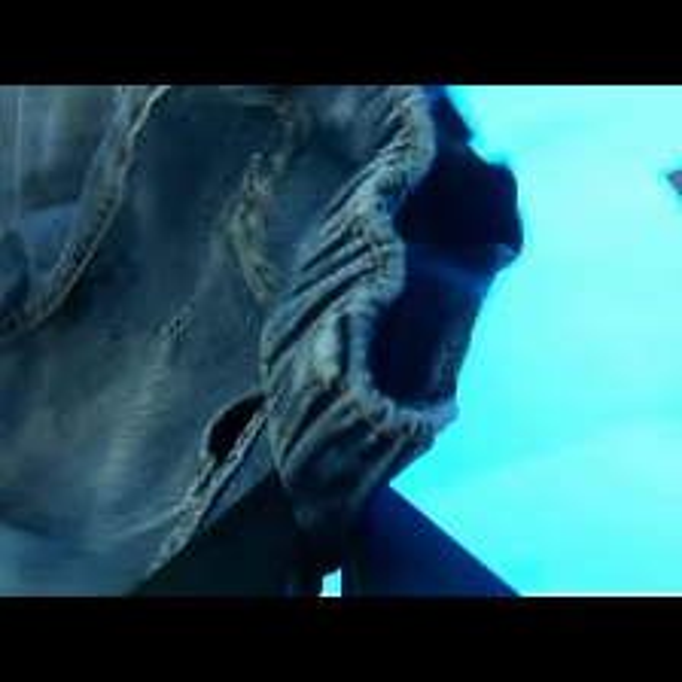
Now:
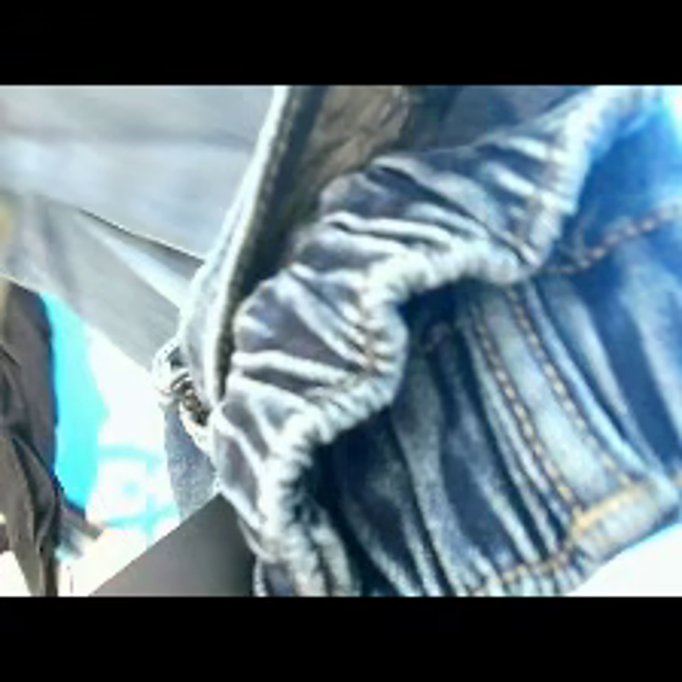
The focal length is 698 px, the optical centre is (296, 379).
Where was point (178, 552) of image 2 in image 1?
on the gripper
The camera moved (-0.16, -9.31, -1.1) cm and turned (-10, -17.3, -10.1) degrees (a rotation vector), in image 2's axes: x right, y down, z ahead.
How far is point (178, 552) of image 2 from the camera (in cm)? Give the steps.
In image 1: it moves with the camera, so can't triangulate
Estimated depth ≈ 11.2 cm
